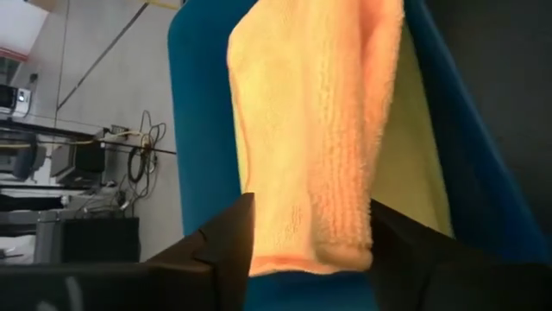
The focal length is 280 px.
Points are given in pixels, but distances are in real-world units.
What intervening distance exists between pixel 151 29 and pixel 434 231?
114.34 inches

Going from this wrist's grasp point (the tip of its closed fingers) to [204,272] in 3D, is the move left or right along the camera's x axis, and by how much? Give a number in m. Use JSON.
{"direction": "left", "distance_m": 0.024}

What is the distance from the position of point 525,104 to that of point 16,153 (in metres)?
3.18

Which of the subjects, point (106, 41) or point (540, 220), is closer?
point (540, 220)

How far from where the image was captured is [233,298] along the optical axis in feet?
0.24

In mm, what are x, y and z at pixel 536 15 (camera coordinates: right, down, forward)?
(137, -75, 146)

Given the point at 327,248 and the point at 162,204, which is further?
the point at 162,204

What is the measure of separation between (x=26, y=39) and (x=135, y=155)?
454.1 centimetres

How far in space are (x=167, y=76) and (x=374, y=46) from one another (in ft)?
7.64

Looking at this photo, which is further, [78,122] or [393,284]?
[78,122]

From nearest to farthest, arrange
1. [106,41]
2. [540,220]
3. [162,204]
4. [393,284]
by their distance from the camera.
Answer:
[393,284] < [540,220] < [162,204] < [106,41]

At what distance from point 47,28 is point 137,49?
3.96 meters

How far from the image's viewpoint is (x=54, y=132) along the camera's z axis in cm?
244.1

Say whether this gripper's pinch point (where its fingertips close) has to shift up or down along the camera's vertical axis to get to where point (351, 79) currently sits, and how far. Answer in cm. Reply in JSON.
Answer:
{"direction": "up", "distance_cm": 4.5}

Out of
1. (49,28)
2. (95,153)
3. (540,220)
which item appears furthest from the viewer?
(49,28)

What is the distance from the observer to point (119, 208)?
2.36m

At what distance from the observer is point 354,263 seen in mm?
80

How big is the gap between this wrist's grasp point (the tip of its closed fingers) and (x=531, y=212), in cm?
11.9

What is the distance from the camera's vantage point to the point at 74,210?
7.024ft

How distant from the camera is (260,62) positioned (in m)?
0.20

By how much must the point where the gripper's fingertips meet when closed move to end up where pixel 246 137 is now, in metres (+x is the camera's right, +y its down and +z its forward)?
(-0.033, -0.034, 0.095)

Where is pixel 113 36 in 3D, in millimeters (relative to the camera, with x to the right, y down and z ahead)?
(-1766, -1302, 2958)

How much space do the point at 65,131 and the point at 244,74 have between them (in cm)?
295.1

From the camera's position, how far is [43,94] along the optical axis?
180.40 inches

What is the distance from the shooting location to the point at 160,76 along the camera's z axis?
2.24 m

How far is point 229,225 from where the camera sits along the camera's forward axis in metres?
0.08

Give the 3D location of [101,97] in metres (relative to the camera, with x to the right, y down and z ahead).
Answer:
(-1.933, -0.667, 3.021)
